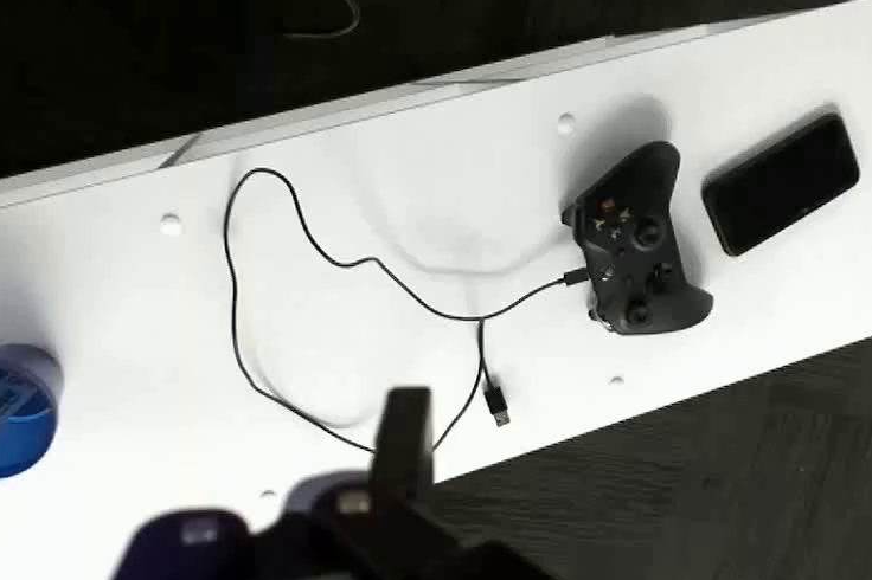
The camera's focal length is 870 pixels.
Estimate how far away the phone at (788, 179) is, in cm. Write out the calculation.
True size ≈ 13.9 cm
Opposite edges: (713, 223), (850, 145)
Size in pixels = √((850 - 713)² + (223 - 145)²) = 158 px
Depth = focal length · true size / size in pixels = 870 · 13.9 / 158 = 76.5 cm
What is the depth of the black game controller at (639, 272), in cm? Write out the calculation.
True size ≈ 13.5 cm
Opposite edges: (615, 166), (654, 333)
Size in pixels = √((654 - 615)² + (333 - 166)²) = 171 px
Depth = focal length · true size / size in pixels = 870 · 13.5 / 171 = 68.7 cm
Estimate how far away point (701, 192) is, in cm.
72.5
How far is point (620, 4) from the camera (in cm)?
130.8
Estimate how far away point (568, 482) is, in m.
1.486
